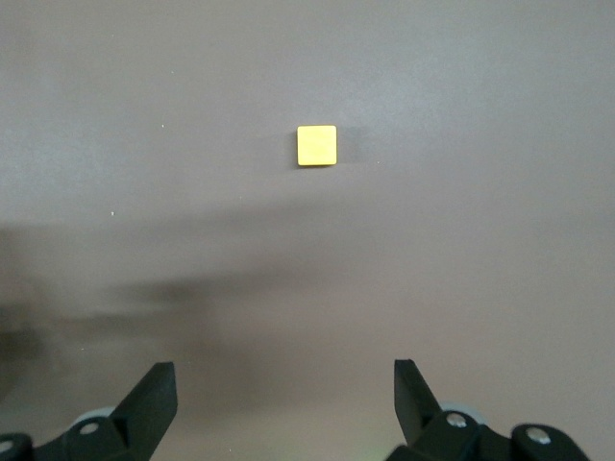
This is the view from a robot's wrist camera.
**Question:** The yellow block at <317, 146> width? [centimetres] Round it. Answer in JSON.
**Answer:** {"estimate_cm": 5}

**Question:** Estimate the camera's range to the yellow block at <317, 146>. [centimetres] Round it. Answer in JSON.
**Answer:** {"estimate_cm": 48}

